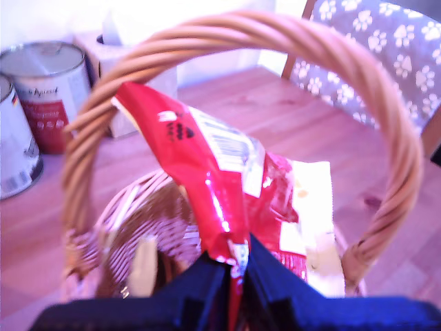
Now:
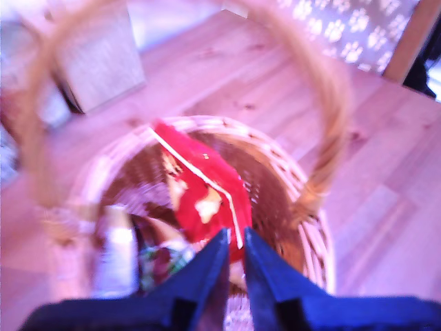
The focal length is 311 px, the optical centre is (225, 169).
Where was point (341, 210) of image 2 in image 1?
[365, 282]
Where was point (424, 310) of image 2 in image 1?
on the gripper
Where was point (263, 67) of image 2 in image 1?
[293, 122]
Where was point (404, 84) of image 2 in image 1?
[432, 160]
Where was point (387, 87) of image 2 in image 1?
hidden
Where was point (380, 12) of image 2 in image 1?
[415, 88]
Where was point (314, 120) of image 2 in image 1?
[341, 181]
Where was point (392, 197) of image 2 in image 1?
[420, 278]
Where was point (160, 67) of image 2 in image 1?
[193, 106]
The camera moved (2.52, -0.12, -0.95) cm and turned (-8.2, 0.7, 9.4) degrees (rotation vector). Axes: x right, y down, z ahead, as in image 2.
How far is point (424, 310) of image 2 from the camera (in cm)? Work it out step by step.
Match in image 1: it moves with the camera, so can't triangulate
Estimated depth ≈ 5.3 cm
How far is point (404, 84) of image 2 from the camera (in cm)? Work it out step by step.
Match in image 1: (432, 160)
Lens distortion: small
Without the rotation = (432, 160) rotated by (8.2, -0.7, -9.4) degrees = (423, 81)
Shift in x = 423 - 404 = 19 px
Pixels from centre = 423 - 225 = 198 px
Depth = (focal length × move right - pixels from centre × move ahead) / shift = (311 × 2.52 - 198 × (-0.95)) / 19 = (783.72 - (-188.1)) / 19 = 971.82 / 19 = 51.1 cm
